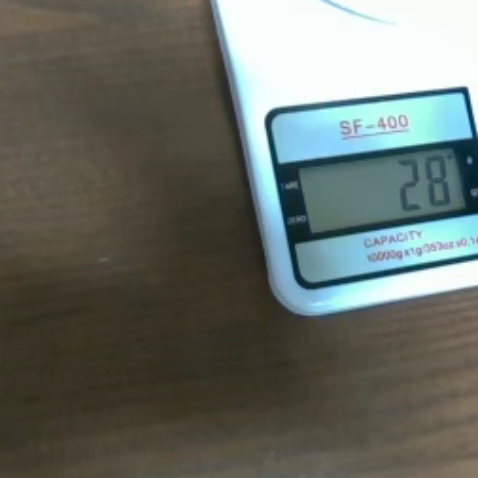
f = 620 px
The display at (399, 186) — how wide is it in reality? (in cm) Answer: 1.9 centimeters
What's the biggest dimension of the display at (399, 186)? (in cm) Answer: 5.1 centimeters
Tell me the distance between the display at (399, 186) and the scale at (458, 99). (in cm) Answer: 3.6 centimeters
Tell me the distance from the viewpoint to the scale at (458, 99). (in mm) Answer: 196 millimeters
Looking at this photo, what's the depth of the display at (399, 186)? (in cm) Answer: 18.9 centimeters
